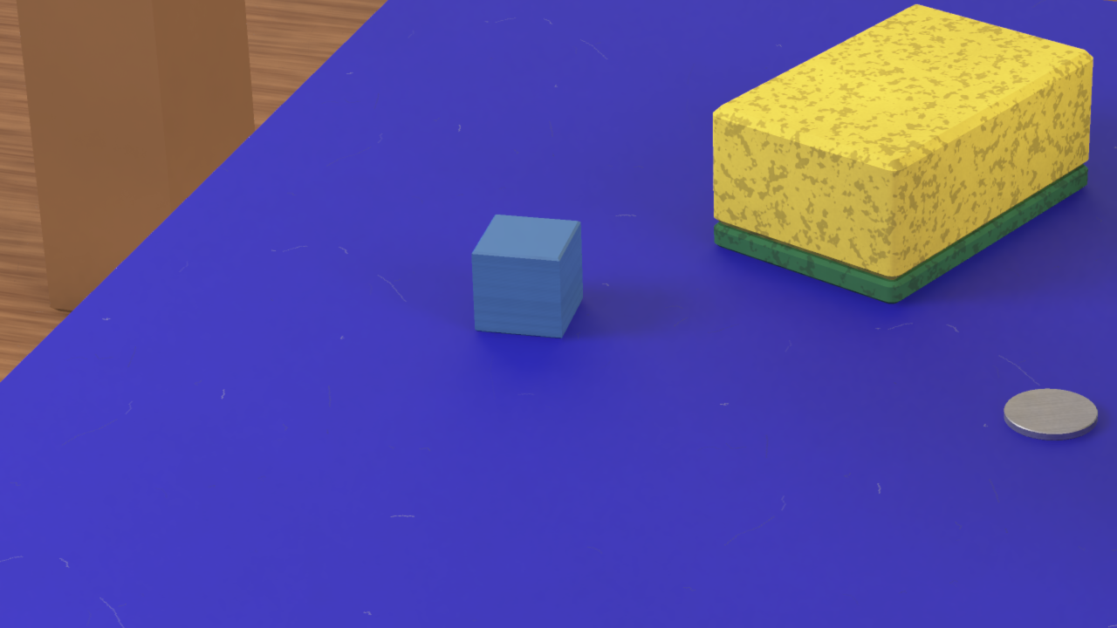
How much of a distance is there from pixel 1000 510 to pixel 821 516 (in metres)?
0.039

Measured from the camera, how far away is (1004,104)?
828 mm

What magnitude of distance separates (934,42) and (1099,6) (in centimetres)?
13.4

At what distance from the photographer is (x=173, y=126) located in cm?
214.9

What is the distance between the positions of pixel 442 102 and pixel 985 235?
17.2cm

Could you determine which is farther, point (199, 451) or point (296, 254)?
point (296, 254)

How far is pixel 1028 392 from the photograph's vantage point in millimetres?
769

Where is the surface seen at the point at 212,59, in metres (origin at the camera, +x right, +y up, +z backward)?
(-0.225, 0.166, -2.194)

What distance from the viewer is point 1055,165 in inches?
33.60

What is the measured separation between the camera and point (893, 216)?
2.634 ft

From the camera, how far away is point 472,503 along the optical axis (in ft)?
2.415

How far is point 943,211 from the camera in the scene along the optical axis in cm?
81.8

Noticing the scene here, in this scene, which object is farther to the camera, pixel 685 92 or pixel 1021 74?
pixel 685 92

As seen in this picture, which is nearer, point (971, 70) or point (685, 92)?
point (971, 70)

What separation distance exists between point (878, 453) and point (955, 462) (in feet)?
0.057

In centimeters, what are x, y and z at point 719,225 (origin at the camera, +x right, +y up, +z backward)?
(4.0, 2.2, -84.3)

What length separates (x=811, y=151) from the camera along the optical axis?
0.812 m
